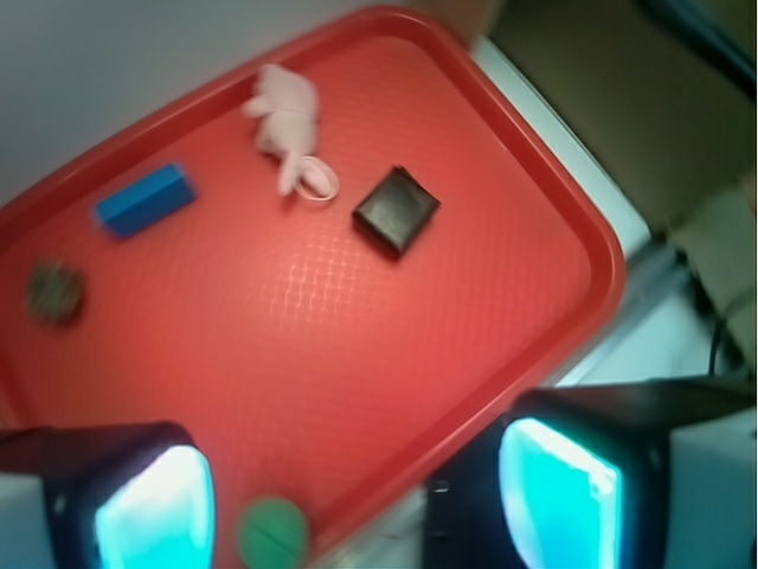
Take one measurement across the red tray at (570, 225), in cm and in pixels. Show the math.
Real size ≈ 32.9 cm
Edge pixels: (147, 117), (422, 480)
Apparent size = √((422 - 147)² + (480 - 117)²) = 455 px
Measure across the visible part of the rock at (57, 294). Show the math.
Real size ≈ 3.7 cm
Edge pixels: (28, 285), (79, 302)
Apparent size = √((79 - 28)² + (302 - 285)²) = 54 px
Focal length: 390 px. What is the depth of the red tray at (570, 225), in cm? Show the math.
Distance = focal length × real size / apparent size = 390 × 32.9 / 455 = 28.2 cm
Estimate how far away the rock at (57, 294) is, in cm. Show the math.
Distance = focal length × real size / apparent size = 390 × 3.7 / 54 = 26.7 cm
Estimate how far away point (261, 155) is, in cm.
29.8
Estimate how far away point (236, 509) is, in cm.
25.8
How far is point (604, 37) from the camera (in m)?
0.264
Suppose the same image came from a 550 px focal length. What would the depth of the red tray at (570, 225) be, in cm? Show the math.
Distance = focal length × real size / apparent size = 550 × 32.9 / 455 = 39.8 cm
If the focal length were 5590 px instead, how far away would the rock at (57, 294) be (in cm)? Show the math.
Distance = focal length × real size / apparent size = 5590 × 3.7 / 54 = 383.0 cm
